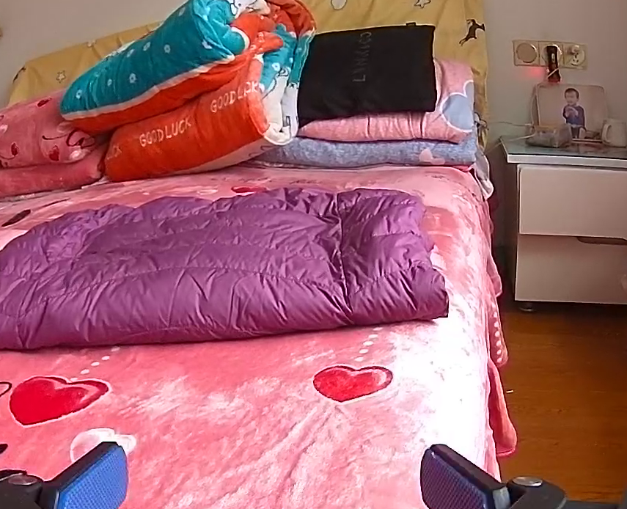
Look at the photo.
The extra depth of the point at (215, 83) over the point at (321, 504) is 1045 mm.
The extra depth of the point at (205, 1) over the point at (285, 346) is 726 mm.
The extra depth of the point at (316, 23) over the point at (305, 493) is 1379 mm.
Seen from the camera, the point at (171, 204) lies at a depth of 723 mm.
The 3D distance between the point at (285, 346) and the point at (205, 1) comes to 1039 mm.
